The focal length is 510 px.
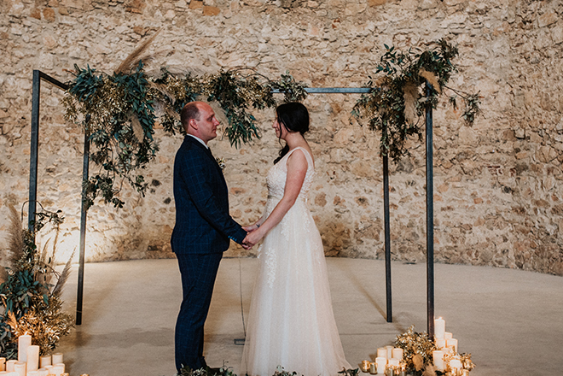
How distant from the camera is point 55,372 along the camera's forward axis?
9.92 feet

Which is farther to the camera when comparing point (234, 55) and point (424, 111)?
point (234, 55)

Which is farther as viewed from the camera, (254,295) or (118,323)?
(118,323)

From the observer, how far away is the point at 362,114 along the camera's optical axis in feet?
14.9

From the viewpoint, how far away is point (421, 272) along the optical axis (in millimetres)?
7035

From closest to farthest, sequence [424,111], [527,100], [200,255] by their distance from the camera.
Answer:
[200,255] → [424,111] → [527,100]

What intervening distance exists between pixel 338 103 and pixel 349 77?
46 cm

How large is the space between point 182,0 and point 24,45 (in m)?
2.48

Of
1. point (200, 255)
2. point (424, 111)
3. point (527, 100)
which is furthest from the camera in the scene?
point (527, 100)

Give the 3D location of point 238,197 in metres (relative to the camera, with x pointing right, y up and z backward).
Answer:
(-0.71, -0.16, -8.37)

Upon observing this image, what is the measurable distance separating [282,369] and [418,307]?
8.87 ft

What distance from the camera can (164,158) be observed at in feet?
26.6

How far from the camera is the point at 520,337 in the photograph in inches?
157

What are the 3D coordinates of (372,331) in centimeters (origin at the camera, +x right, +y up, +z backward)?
(74, -116, -416)

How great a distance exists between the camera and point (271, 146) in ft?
27.7

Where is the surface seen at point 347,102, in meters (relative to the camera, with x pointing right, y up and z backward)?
(1.09, 1.40, -8.33)

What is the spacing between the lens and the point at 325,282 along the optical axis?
3.15 metres

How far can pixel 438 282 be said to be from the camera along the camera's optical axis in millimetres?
6301

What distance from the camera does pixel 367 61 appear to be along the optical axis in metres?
8.13

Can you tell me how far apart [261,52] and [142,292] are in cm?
448

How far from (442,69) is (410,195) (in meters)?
4.65

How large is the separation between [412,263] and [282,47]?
403cm

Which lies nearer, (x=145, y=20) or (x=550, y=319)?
(x=550, y=319)
